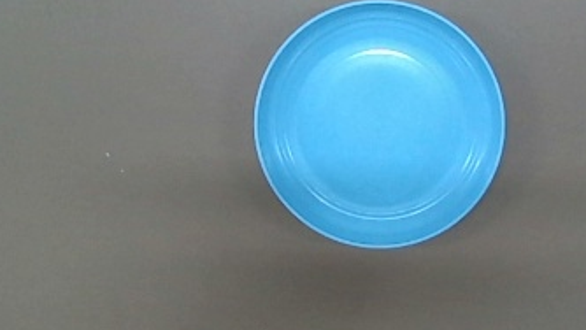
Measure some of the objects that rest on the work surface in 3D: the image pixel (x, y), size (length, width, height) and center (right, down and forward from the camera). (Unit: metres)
1. blue plate: [379, 123]; [0.193, 0.192, 0.019]; [0.069, -0.032, 0.545] m

